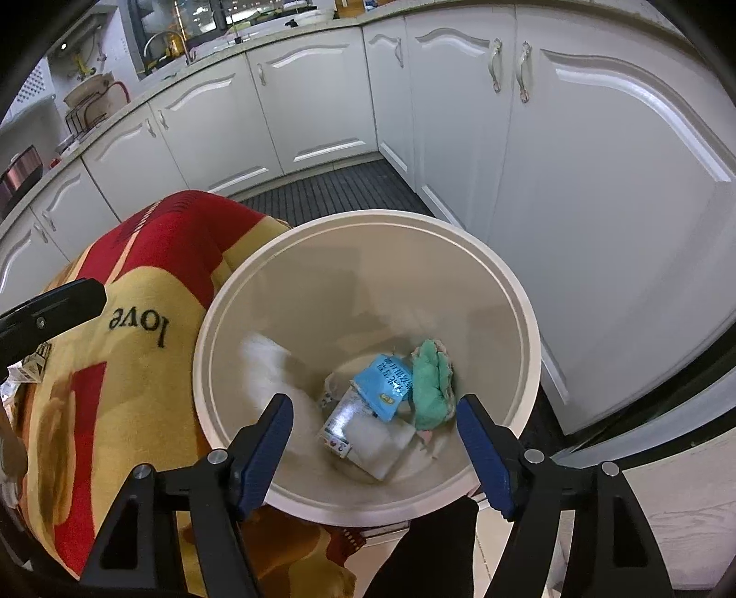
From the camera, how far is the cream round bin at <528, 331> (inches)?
6.9 in
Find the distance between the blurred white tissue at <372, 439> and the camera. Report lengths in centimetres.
33.2 cm
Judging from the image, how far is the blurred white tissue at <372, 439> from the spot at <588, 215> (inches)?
16.4 in
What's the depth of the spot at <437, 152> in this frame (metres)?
0.656 m
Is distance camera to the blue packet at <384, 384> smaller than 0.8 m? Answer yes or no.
yes
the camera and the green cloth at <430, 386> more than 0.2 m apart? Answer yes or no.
yes
